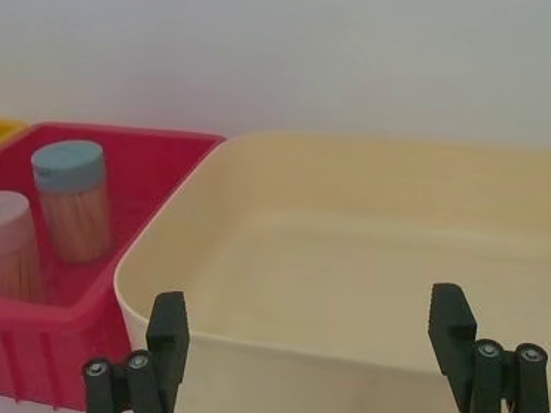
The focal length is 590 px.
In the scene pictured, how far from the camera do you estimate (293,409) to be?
25.9cm

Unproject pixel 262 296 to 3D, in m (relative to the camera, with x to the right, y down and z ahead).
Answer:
(-0.009, 0.062, 0.409)

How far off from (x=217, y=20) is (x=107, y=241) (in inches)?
8.05

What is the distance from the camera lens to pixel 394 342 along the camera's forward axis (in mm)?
360

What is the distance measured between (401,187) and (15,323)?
29.0 cm

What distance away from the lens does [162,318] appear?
0.160 m

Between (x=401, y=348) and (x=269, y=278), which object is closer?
(x=401, y=348)

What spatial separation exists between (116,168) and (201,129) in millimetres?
87

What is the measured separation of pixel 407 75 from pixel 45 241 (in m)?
0.310

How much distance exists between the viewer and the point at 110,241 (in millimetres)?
446

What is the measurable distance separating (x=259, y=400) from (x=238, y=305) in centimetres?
14.2

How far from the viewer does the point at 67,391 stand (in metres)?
0.322

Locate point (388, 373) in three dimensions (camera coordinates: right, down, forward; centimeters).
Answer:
(4.4, 6.5, 22.9)

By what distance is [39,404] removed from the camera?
0.332m

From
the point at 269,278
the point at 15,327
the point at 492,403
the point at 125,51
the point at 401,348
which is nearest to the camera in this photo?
the point at 492,403

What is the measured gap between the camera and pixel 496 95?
0.441 metres

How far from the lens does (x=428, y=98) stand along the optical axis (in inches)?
18.12

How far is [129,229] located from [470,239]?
0.265 metres

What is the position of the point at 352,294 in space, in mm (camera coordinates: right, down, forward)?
(53, 60, 404)

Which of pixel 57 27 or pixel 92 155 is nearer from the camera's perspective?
pixel 92 155

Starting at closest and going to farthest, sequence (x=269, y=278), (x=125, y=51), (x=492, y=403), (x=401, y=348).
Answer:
(x=492, y=403)
(x=401, y=348)
(x=269, y=278)
(x=125, y=51)

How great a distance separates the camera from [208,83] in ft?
1.700

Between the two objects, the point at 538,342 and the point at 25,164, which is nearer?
the point at 538,342
